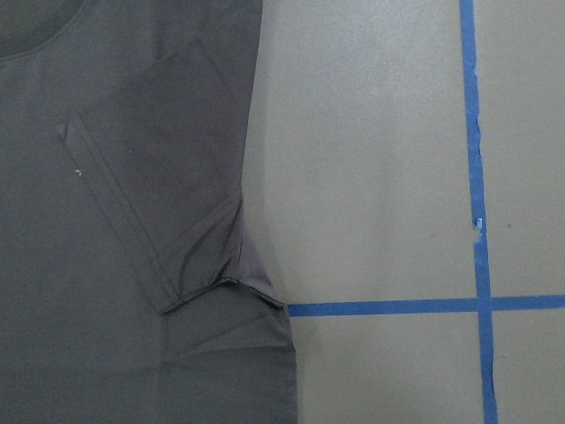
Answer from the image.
Input: Is the spot at (473, 262) less than 180 millimetres away from where the picture was taken? Write 1 for yes and 0 for no.
Output: 0
Input: I want to know how far the spot at (544, 350) is from the camera. (in mm) Roughly is fine. Spell it out.
Output: two hundred ninety-six millimetres
Input: What is the depth value of the spot at (8, 407) (mm)? Roughly is fine. Spell it out.
Output: three hundred twenty-nine millimetres
Input: Please report the distance between the lens and the spot at (320, 168). (in mm) Roughly is fine. Spell it out.
Output: three hundred seventeen millimetres
Input: Can you tell how far the spot at (477, 15) is from the camera (mm)? Roughly is fine. Spell it out.
Output: three hundred eleven millimetres
